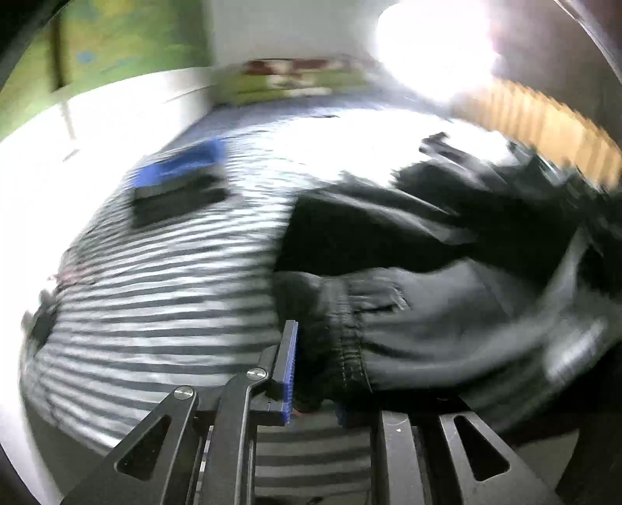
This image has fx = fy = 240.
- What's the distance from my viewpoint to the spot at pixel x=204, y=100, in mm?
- Approx. 1183 millimetres
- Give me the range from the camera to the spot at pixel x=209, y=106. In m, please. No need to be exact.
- Approx. 1.29 metres
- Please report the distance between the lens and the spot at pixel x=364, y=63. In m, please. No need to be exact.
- Approx. 1.01 metres
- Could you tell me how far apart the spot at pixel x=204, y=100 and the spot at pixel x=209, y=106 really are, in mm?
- Approx. 107 millimetres
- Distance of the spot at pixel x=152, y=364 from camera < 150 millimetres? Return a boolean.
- False
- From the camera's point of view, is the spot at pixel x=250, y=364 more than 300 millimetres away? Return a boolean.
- False
